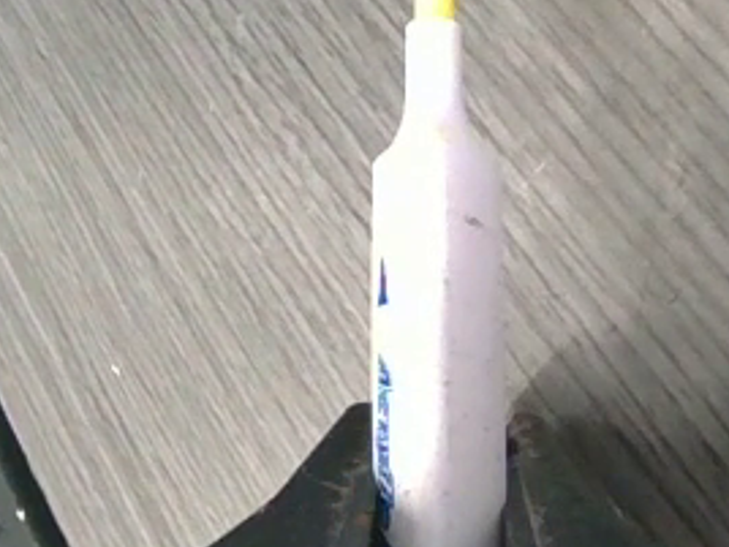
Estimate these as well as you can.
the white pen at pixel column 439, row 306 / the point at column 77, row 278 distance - 14 centimetres.
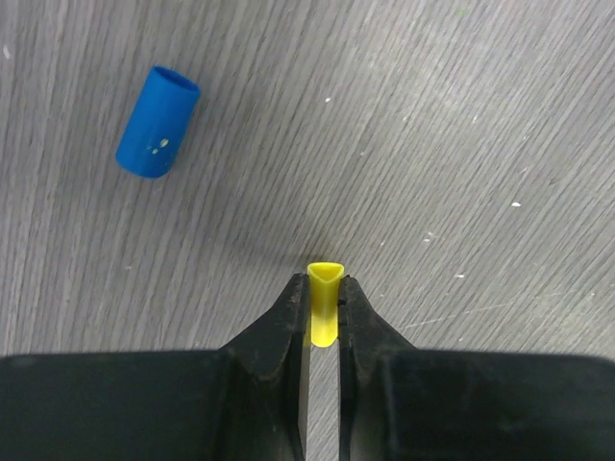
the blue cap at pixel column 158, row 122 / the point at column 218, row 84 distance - 2 centimetres.
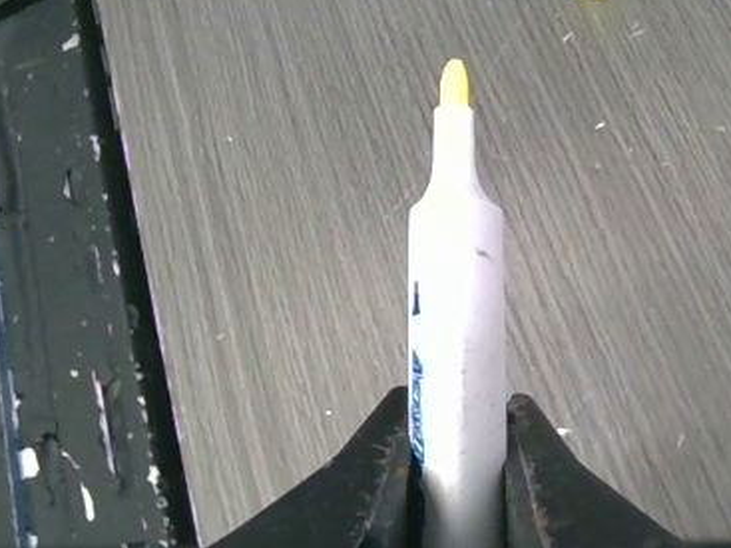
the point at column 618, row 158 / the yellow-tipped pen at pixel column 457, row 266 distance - 16 centimetres.
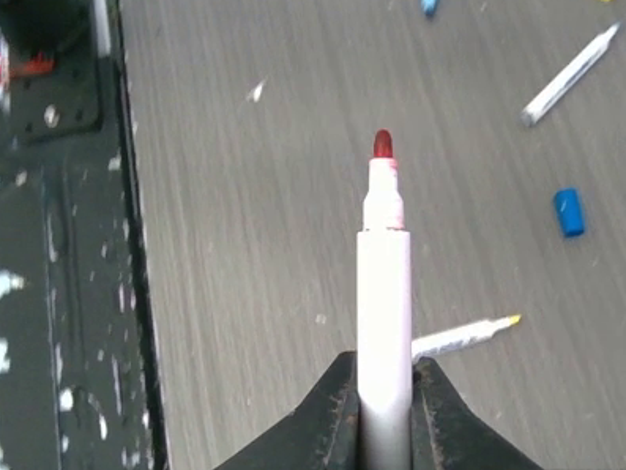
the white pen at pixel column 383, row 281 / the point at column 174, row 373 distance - 38 centimetres.
